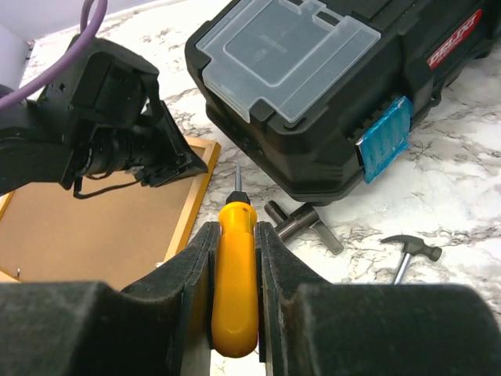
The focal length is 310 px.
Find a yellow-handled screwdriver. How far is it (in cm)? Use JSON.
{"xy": [236, 317], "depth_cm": 9.1}
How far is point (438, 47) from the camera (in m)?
0.28
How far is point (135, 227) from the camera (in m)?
0.50
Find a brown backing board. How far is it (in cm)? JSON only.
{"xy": [110, 236], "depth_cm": 50.7}
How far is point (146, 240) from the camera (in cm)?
48.3
